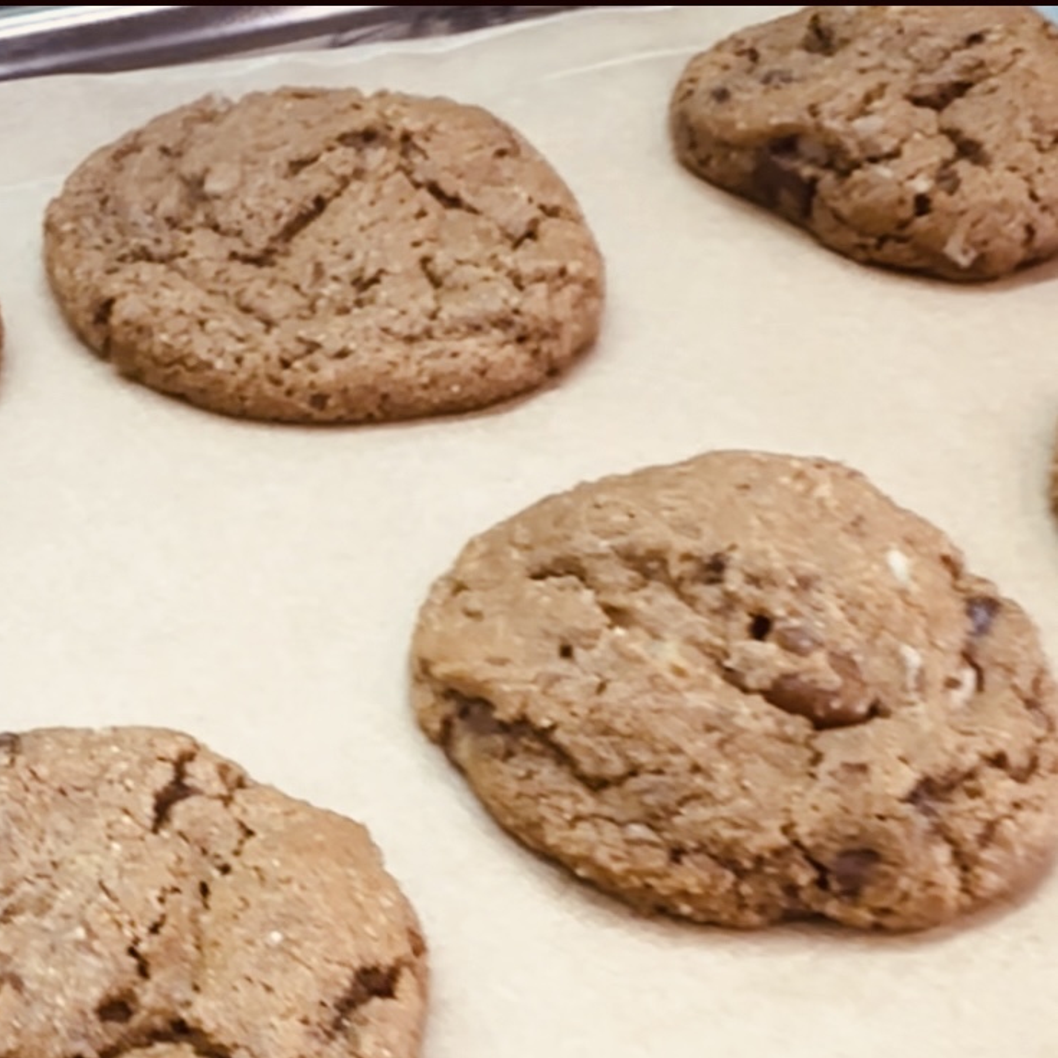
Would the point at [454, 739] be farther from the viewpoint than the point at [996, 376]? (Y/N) N.
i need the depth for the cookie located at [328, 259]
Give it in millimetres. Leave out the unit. 367
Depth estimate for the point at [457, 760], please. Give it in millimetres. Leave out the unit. 319
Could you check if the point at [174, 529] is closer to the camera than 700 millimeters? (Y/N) Y.
